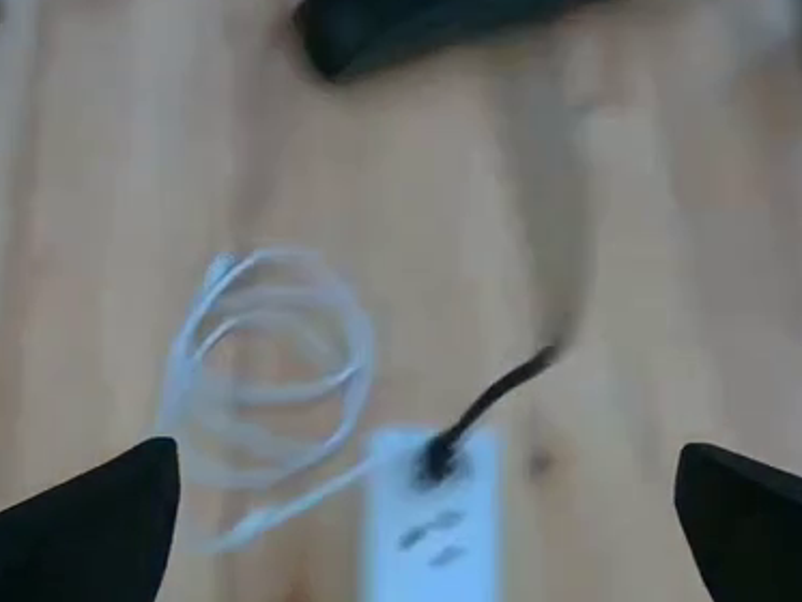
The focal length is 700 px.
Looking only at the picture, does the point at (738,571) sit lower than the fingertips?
Yes

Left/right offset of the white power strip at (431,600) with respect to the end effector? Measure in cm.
Right by 1.7 cm

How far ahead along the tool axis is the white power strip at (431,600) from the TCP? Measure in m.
About 0.139 m

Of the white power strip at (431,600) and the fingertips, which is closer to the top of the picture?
The fingertips

